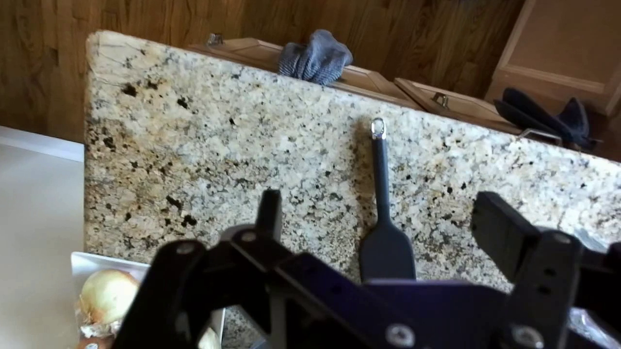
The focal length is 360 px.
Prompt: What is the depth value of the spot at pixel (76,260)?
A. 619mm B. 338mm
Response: A

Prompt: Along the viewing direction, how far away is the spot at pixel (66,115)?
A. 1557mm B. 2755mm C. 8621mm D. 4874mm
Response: A

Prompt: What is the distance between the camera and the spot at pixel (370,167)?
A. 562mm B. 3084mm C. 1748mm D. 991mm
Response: A

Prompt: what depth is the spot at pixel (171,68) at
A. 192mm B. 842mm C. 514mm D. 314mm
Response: C

